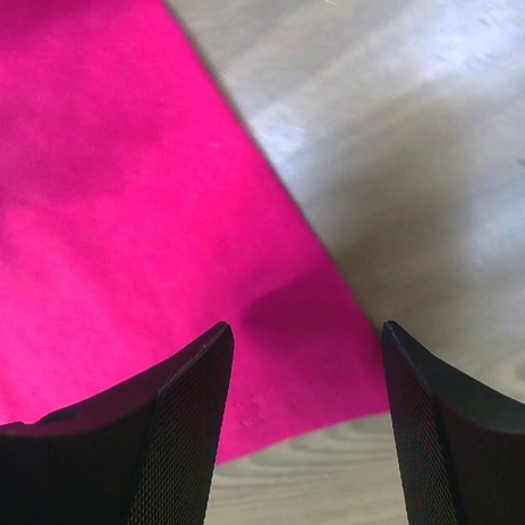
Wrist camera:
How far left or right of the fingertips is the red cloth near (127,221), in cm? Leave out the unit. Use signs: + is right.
-6.2

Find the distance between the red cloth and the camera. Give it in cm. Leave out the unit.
15.6

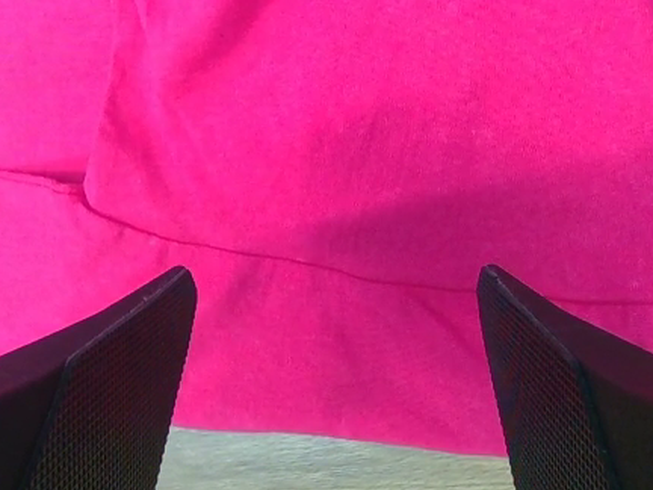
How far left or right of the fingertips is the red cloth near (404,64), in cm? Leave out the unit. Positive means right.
2.2

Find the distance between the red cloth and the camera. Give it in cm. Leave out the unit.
18.5

